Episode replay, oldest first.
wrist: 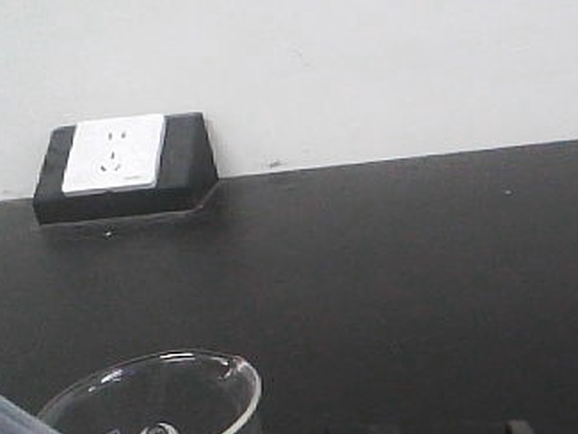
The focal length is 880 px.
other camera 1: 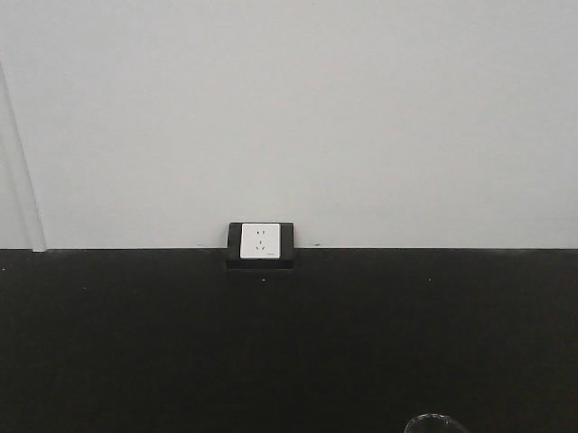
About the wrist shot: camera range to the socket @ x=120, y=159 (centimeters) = 79.3
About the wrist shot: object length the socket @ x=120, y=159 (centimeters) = 15.2
